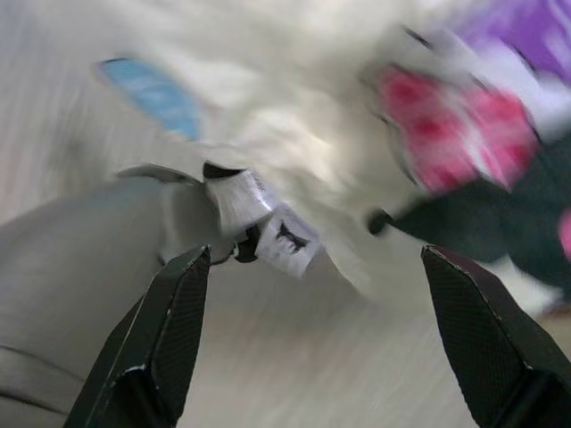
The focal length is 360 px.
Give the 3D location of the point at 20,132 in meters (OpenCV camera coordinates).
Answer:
(-0.463, -0.130, 0.616)

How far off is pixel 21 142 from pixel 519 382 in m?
0.766

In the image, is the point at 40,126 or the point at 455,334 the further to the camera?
the point at 40,126

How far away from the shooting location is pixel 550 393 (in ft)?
0.213

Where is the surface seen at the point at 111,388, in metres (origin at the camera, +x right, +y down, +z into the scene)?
(-0.031, 0.032, 0.062)

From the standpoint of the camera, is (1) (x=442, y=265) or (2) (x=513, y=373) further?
(1) (x=442, y=265)

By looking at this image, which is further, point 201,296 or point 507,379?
point 201,296

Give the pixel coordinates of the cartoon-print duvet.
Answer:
(293, 115)

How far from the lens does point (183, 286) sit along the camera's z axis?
0.085m

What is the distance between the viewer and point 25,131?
2.022ft

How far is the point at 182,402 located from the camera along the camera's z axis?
0.082 m

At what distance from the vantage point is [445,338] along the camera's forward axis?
96mm

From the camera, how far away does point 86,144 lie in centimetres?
62.6

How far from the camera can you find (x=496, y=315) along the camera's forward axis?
75 mm

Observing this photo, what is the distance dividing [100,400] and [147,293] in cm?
2.6

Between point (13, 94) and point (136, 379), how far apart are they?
0.723 m

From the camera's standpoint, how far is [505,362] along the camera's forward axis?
71mm
